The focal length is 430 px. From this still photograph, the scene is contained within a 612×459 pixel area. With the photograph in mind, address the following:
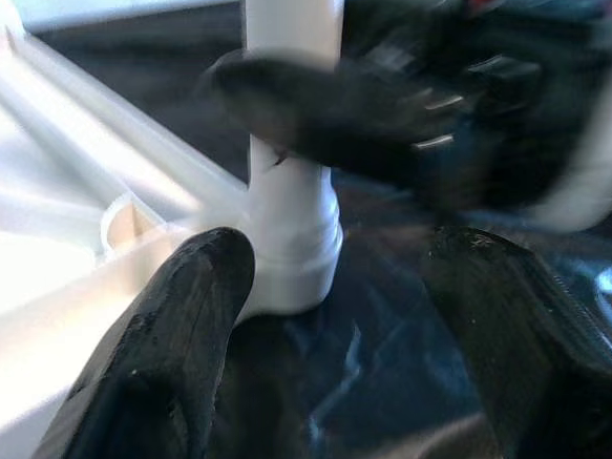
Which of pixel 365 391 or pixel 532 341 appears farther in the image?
pixel 365 391

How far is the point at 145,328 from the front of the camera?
0.204ft

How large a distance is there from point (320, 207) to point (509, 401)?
0.112 metres

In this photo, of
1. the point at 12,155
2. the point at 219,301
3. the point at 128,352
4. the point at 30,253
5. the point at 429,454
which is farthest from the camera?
the point at 12,155

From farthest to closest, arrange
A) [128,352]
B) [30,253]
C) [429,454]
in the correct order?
[30,253] → [429,454] → [128,352]

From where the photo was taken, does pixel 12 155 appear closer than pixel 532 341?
No

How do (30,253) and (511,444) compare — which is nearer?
(511,444)

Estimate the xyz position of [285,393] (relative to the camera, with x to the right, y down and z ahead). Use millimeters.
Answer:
(-9, 67, 177)

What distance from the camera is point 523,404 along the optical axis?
0.065 metres

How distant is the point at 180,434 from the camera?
0.206ft

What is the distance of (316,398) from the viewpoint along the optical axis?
17.5 centimetres

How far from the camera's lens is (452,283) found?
0.085m

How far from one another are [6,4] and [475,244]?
486mm

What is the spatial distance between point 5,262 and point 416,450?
0.212m

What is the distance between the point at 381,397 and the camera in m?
0.176

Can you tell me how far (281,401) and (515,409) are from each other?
4.81 inches

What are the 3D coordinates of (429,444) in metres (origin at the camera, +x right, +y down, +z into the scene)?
(0.047, 0.082, 0.162)

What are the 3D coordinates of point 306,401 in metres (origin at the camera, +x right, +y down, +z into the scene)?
(0.000, 0.070, 0.174)

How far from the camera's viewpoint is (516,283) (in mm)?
69

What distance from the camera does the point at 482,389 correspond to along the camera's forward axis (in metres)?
0.077

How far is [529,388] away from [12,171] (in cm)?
32.2

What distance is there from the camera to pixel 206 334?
0.233 feet
